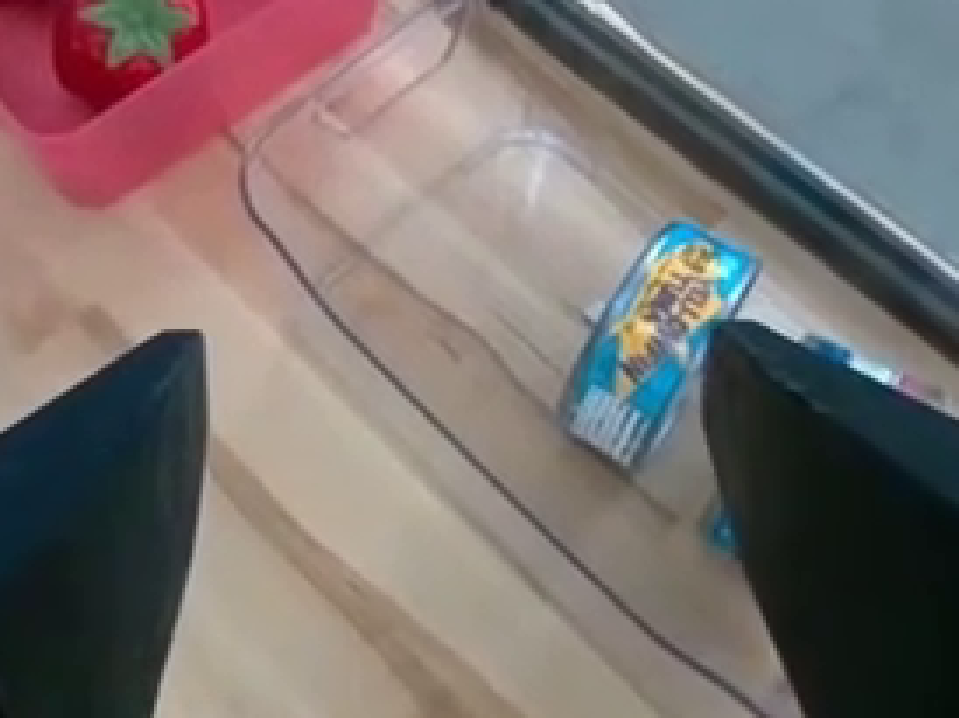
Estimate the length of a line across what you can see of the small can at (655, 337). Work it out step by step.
Physical size ≈ 8.3 cm
Endpoints: (592, 451), (713, 234)
Size in pixels = √((713 - 592)² + (451 - 234)²) = 248 px
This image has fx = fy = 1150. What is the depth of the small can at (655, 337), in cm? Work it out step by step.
Distance = focal length · physical size / size in pixels = 1150 · 8.3 / 248 = 38.5 cm
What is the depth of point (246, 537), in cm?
41.5
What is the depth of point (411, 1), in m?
0.545
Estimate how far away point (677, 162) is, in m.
0.496
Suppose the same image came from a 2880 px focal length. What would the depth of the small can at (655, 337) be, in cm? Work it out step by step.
Distance = focal length · physical size / size in pixels = 2880 · 8.3 / 248 = 96.4 cm
